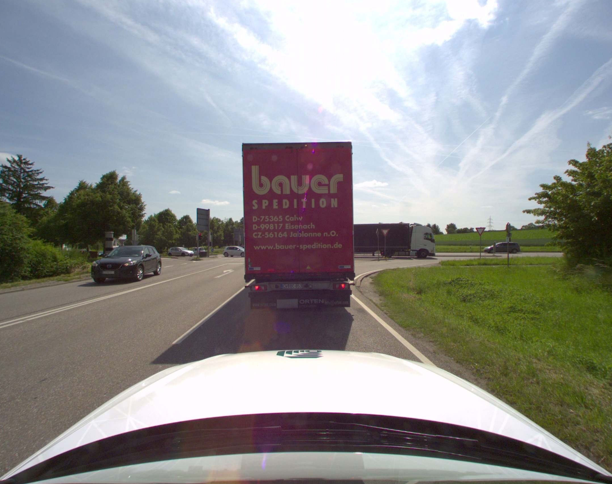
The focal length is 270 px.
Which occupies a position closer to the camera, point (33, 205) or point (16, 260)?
point (16, 260)

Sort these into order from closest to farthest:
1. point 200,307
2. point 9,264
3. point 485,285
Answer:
1. point 200,307
2. point 485,285
3. point 9,264

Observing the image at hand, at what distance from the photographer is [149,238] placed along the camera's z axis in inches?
2924

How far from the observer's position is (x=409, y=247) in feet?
105

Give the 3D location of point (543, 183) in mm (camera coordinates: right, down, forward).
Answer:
(9723, -2378, 11712)

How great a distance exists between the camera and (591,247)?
10428 millimetres

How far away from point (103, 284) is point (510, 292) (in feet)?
49.5

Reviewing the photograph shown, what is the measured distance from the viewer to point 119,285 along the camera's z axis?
35.9ft

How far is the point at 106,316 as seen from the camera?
596 centimetres

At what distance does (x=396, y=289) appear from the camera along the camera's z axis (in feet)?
31.7

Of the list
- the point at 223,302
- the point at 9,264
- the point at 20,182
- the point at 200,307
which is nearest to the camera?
the point at 200,307

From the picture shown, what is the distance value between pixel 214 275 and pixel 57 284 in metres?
6.47

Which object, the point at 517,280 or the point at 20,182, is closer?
the point at 517,280

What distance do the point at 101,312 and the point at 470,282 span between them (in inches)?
470

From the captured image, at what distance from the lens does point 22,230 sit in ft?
51.0

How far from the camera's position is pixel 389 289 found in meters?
9.45

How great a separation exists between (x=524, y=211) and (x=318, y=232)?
11384 mm

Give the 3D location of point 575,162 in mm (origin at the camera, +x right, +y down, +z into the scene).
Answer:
(9645, -2820, 10290)

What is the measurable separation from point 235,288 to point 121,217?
81.7 feet

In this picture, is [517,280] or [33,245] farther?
[33,245]

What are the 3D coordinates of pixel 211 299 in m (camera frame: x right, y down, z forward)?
(-2.80, 1.66, 7.92)

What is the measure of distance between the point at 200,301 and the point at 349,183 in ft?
16.7

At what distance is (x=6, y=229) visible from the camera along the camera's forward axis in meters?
13.5
